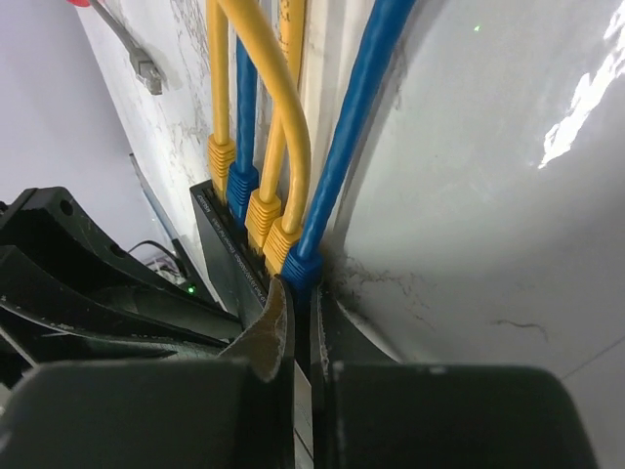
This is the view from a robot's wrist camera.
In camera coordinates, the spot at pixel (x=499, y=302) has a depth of 0.079 m.
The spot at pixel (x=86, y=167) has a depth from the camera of 0.664 m.
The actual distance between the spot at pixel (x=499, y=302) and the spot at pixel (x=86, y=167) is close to 0.740 m.
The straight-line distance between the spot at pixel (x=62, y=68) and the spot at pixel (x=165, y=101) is 0.415 m.
